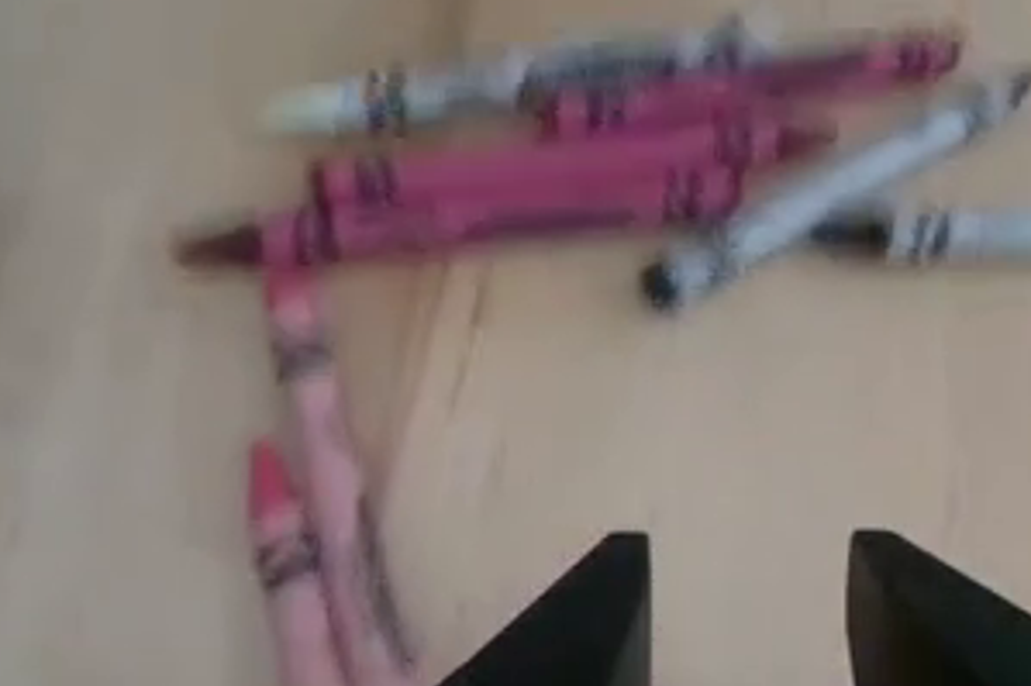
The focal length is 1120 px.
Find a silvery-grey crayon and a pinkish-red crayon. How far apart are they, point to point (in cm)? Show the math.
Silvery-grey crayon: pixel (843, 184), depth ≈ 19.7 cm
Pinkish-red crayon: pixel (743, 136), depth ≈ 19.7 cm
Gap in the image plane ≈ 2.0 cm
Depth gap = 19.7 - 19.7 = 0.0 cm
Total distance = sqrt(gap in the image plane^2 + depth gap^2) = sqrt(2.0^2 + 0.0^2) = 2.0 cm
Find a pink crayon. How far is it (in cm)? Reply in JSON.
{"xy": [312, 680], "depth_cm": 15.9}
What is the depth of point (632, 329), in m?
0.187
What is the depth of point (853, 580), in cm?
10.5
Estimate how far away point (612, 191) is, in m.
0.187
